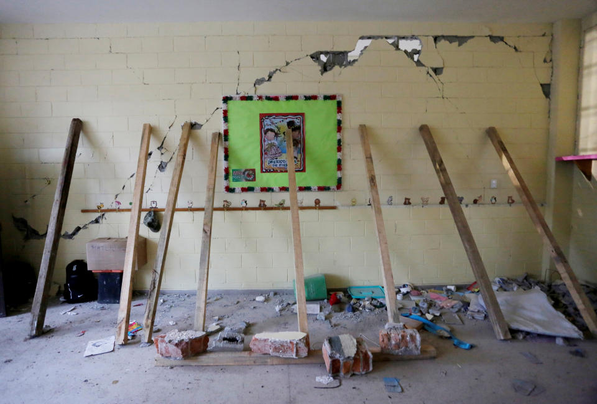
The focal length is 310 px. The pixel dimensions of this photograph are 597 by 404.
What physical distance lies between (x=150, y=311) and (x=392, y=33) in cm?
351

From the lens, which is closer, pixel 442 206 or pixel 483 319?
pixel 483 319

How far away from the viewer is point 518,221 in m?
3.42

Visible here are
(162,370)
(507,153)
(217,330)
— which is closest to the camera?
(162,370)

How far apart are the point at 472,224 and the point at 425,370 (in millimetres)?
1908

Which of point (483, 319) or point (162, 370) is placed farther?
point (483, 319)

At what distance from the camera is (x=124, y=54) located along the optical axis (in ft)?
10.4

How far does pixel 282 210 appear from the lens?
3324 mm

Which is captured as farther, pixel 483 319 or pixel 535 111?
pixel 535 111

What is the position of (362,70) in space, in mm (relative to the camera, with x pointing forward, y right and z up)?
(3242, 678, 1383)

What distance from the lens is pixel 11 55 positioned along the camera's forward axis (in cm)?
317

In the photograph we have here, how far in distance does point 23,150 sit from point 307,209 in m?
3.07

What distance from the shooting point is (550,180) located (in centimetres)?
339

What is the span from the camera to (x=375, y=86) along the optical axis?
3262 mm

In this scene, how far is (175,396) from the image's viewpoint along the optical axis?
1.86 metres

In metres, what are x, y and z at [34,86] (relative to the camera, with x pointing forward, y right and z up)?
(3.19, -2.74, 1.20)

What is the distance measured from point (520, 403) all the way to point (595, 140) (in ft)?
9.29

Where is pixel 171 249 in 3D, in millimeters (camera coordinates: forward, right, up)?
(3340, -1381, -513)

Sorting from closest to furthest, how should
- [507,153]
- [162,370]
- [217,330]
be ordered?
[162,370] → [217,330] → [507,153]

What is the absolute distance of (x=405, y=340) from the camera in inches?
85.2

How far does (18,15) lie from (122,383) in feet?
11.7

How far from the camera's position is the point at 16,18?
3.07 metres

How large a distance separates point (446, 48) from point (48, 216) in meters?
4.61
